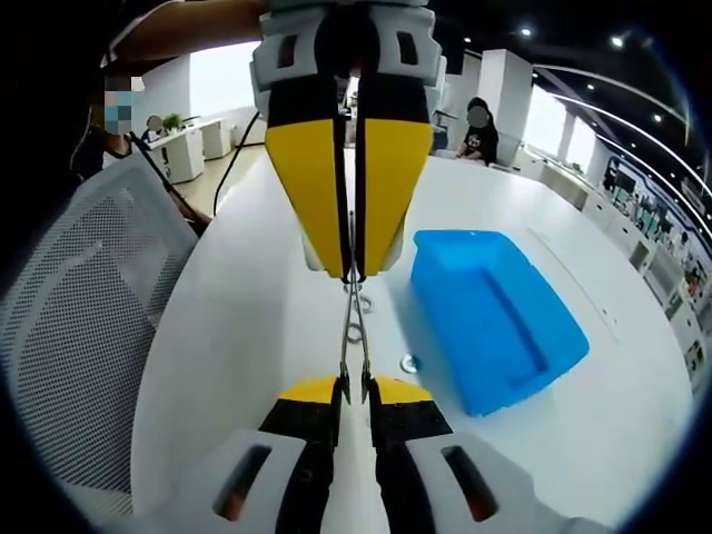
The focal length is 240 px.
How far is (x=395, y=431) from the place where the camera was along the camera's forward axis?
0.063 meters

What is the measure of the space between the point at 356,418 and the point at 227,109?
4.857 m

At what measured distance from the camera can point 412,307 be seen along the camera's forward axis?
21.3 cm

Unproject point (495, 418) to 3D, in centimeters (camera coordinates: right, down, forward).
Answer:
(10.4, 11.2, 13.1)

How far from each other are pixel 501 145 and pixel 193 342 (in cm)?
263.3

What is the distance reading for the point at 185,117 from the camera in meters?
2.821

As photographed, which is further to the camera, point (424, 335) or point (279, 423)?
point (424, 335)

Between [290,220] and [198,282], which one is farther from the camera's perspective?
[290,220]

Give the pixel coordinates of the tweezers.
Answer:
(365, 343)

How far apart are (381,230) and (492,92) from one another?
14.936ft

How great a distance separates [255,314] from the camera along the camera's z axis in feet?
0.628

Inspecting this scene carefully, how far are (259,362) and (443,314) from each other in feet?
0.481

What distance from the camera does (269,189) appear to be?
395 mm

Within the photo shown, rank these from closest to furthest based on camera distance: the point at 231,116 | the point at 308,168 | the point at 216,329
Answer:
the point at 308,168 → the point at 216,329 → the point at 231,116

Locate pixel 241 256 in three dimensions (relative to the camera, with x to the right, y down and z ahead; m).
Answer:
(-0.135, -0.018, 0.248)

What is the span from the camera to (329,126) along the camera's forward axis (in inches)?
2.26

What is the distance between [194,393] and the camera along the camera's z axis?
127 millimetres

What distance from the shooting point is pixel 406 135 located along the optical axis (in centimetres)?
5.8
